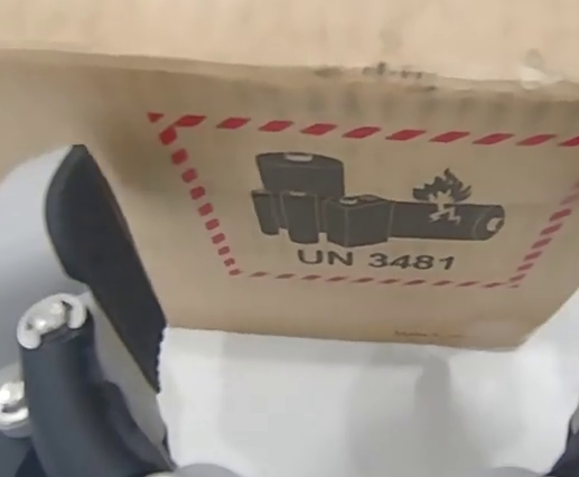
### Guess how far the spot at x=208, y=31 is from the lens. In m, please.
About 0.094 metres.

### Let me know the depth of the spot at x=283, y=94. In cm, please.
About 9.8 centimetres.

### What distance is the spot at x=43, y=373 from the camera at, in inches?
About 3.2 inches.

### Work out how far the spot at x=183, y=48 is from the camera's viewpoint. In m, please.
About 0.094 metres.

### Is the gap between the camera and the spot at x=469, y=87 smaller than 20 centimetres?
Yes.

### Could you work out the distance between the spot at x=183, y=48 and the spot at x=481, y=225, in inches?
About 3.2 inches.

